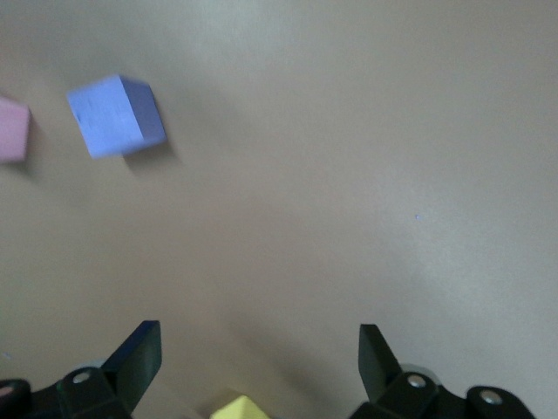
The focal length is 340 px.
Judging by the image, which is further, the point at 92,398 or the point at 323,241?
the point at 323,241

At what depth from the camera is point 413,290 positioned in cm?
41.3

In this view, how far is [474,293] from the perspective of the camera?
0.410 m

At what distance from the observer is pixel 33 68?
0.375m

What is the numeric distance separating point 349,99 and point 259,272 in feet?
0.744

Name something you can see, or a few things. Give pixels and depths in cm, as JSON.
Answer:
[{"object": "blue block", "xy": [116, 114], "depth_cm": 32.3}]

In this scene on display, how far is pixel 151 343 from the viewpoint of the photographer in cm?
14.0

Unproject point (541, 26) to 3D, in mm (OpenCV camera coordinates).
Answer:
(261, -187, 337)

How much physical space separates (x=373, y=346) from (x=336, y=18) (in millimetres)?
333

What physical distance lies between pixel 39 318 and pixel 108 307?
0.101 meters

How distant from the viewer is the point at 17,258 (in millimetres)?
433

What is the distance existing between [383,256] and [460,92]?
0.651ft

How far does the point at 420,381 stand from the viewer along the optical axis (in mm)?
104

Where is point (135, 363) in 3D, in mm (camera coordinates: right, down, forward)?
(-54, 56, 124)

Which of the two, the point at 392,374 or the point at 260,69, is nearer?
the point at 392,374

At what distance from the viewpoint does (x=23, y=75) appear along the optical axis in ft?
1.239

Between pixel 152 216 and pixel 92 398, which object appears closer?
pixel 92 398

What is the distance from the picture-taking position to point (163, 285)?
430 millimetres
